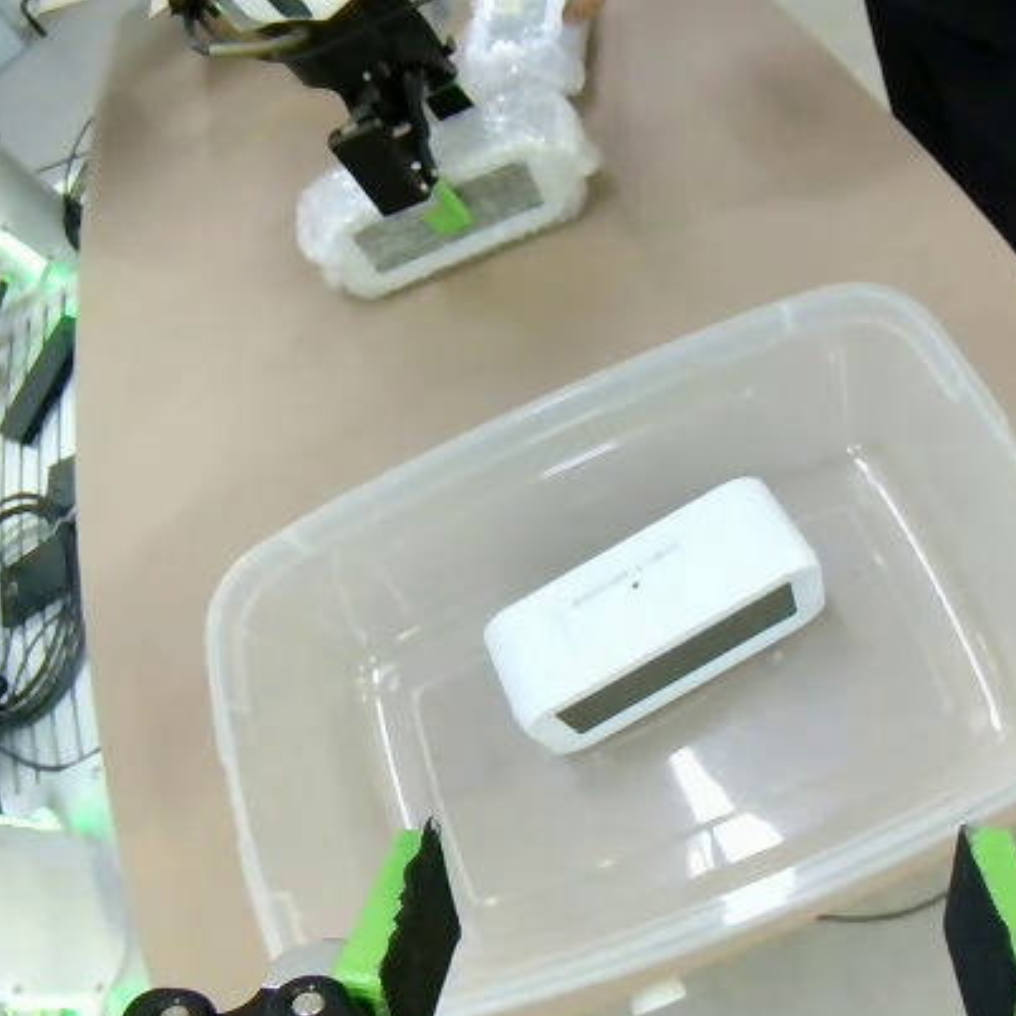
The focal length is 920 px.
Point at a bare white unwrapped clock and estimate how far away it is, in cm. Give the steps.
Position in the image: (649, 611)
Opposite edges: (508, 701), (801, 533)
Apparent size = sqrt((801 - 508)^2 + (701 - 533)^2) = 338 px
True size ≈ 13.2 cm
Distance = focal length * true size / apparent size = 920 * 13.2 / 338 = 35.9 cm
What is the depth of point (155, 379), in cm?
57.0
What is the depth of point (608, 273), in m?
0.508
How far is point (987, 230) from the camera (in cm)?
46.5
